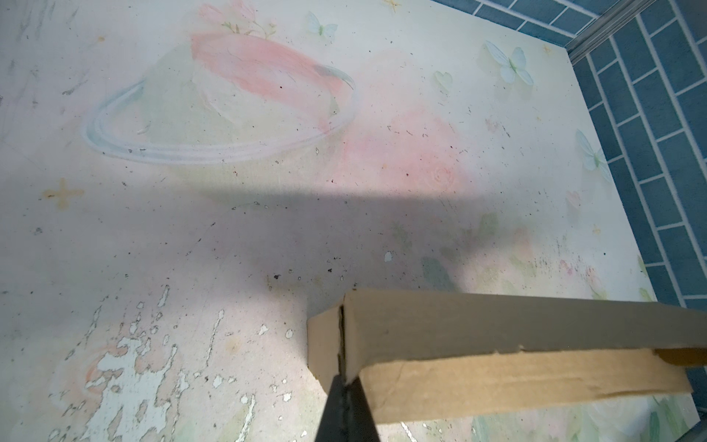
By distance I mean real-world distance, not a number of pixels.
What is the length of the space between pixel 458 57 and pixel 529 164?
204mm

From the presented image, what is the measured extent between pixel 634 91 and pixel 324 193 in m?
0.708

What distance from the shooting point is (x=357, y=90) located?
322mm

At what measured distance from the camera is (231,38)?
278 millimetres

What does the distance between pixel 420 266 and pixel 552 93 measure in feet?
1.591

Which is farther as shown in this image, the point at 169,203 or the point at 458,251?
the point at 458,251

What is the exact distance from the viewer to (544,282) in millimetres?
359

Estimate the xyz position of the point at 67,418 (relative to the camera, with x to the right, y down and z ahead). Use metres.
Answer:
(-0.191, 0.113, 0.170)

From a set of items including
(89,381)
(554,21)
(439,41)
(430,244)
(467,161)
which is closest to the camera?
(89,381)

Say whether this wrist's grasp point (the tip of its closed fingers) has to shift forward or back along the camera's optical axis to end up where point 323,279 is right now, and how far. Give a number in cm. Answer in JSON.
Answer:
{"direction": "forward", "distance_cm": 15.6}

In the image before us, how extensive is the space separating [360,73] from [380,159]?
119mm

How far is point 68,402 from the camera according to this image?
0.563 feet

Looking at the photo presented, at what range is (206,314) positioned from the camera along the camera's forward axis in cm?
21.0

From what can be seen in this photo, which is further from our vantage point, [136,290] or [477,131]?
[477,131]

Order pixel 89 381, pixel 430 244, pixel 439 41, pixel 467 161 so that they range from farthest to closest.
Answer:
pixel 439 41, pixel 467 161, pixel 430 244, pixel 89 381

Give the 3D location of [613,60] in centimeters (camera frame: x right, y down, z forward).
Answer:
(58.6, -36.9, 54.2)

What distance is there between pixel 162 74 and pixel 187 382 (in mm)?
267

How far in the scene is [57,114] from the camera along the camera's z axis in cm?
20.8

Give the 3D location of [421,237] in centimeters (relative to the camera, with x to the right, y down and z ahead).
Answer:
(9.5, -0.4, 30.2)

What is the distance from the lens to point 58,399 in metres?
0.170

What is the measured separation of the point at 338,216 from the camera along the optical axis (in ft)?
0.892

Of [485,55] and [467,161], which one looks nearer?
[467,161]

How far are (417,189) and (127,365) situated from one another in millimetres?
324

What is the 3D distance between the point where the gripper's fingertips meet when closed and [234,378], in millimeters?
154

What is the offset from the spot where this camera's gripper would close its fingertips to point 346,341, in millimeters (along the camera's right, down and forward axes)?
(2, -8, 20)

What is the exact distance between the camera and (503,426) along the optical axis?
281mm

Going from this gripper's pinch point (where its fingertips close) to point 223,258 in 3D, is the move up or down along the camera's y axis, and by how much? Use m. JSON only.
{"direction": "up", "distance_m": 0.037}
